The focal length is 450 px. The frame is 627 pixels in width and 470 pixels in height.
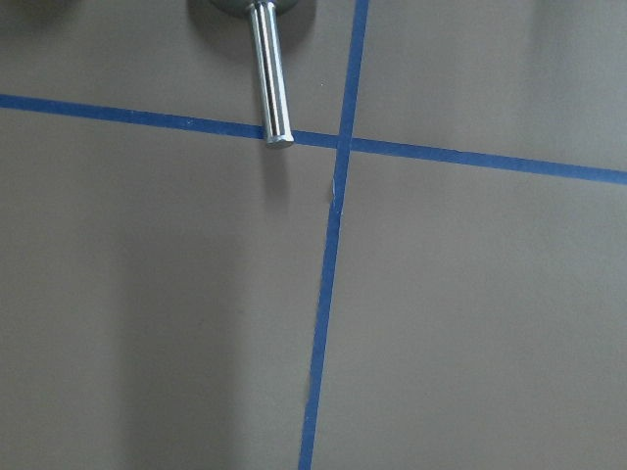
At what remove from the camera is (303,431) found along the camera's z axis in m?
0.35

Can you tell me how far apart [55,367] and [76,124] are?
7.32 inches

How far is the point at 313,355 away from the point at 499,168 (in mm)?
206

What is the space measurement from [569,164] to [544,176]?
0.074ft

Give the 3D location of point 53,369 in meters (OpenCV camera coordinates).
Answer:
(-0.200, 0.104, 0.346)

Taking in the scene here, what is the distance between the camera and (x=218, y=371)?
350 millimetres

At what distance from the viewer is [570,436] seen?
0.36 m

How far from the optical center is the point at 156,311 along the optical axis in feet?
1.14

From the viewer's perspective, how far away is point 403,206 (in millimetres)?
351

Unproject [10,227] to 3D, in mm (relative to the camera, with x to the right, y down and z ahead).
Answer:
(-230, -4, 341)

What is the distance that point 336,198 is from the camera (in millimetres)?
350

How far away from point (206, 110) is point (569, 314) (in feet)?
1.07

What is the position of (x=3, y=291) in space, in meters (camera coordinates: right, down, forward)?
(-0.236, 0.044, 0.343)

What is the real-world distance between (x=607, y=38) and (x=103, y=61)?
39.0cm

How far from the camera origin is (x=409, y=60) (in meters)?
0.35

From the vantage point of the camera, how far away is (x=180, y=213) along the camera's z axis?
1.135ft

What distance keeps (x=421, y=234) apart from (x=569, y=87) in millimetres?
164

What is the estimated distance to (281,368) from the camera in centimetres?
35.2
